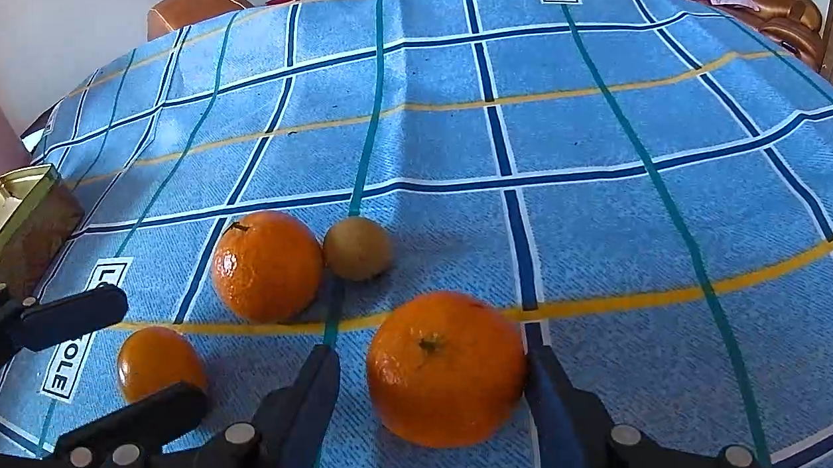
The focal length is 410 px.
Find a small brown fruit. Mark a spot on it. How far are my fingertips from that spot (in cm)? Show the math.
Where the fingertips would meet: at (432, 361), depth ≈ 12.9 cm
Small brown fruit: at (356, 248), depth ≈ 15.1 cm
Forward = object depth − fingertip depth = 15.1 − 12.9 = 2.2 cm
Right of the fingertips ≈ -2.8 cm
Down from the fingertips ≈ -3.6 cm
Total distance = √(forward² + right² + down²) = √(2.2² + (-2.8)² + (-3.6)²) = 5.1 cm
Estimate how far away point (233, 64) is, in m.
0.31
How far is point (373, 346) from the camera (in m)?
0.11
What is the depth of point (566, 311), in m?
0.15
